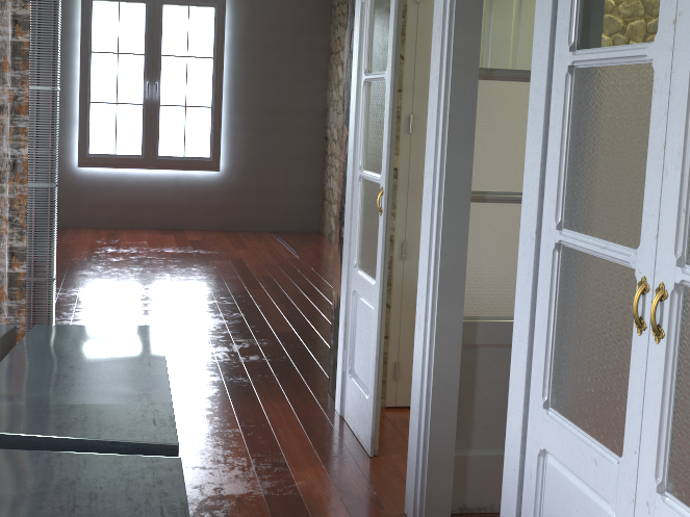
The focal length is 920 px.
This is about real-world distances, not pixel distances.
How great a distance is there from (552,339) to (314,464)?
1.74 m

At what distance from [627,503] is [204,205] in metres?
8.80

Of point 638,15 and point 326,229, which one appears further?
point 326,229

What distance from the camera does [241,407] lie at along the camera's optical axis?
14.7ft

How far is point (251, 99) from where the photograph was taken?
10.4 m

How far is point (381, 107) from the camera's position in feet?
12.7

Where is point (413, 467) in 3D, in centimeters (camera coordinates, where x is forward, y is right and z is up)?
(335, 24, -74)

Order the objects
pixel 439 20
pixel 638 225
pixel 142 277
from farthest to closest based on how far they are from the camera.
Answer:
1. pixel 142 277
2. pixel 439 20
3. pixel 638 225

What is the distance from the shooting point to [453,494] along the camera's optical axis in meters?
3.45

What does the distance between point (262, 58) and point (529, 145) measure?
8.26m

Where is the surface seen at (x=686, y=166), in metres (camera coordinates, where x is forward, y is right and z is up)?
(1.80, 0.65, 0.18)

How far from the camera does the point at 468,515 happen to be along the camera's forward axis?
11.4 feet

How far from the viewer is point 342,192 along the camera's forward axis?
454 cm

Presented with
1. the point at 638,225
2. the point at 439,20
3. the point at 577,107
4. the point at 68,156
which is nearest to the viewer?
the point at 638,225

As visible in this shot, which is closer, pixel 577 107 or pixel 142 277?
pixel 577 107

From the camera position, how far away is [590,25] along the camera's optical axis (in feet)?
7.11

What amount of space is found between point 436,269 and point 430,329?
207mm

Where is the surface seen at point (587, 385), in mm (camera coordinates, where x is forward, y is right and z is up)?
(2192, 555, -289)

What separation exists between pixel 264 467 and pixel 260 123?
7.12m

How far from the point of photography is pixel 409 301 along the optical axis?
4.52 meters

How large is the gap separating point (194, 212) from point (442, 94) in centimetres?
762

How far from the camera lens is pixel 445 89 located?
3.10m

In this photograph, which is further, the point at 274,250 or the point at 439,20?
the point at 274,250
